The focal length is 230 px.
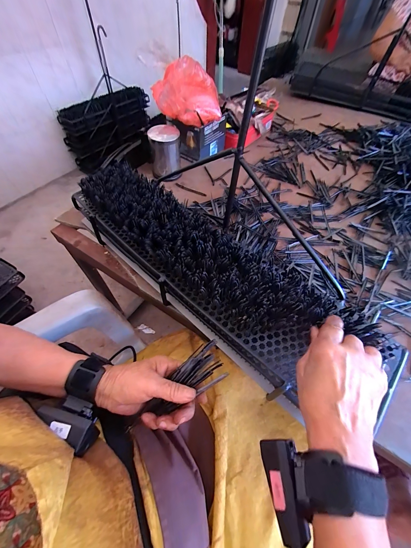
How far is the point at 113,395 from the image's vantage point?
0.850ft

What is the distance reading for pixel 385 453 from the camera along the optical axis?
0.32m

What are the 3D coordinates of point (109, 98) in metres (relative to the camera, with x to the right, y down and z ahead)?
(-0.588, -1.073, 1.406)

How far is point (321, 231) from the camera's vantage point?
55.8cm

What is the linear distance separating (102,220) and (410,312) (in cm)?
61.1

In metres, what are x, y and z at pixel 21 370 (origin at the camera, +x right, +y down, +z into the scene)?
(-0.204, 0.107, 0.256)

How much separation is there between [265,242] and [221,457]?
0.39m

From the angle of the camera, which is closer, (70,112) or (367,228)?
(367,228)

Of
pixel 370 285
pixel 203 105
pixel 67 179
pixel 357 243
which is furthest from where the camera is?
pixel 67 179

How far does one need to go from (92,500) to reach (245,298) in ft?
0.81

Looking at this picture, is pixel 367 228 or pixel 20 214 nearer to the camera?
pixel 367 228

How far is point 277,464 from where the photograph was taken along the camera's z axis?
0.678 ft

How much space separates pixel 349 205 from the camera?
24.31 inches

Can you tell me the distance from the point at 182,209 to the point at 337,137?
0.72 meters

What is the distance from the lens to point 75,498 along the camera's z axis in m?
0.21

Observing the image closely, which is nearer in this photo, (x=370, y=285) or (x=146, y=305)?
(x=370, y=285)

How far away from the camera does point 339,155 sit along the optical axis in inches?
28.72

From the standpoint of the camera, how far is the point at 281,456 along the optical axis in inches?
8.22

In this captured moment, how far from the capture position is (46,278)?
3.523ft

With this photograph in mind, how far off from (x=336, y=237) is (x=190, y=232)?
1.246 ft

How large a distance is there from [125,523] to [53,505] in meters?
0.08

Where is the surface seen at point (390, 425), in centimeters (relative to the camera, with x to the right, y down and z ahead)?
(26.8, 22.0, 33.4)

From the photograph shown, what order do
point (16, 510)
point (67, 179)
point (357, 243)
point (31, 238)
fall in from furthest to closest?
point (67, 179), point (31, 238), point (357, 243), point (16, 510)
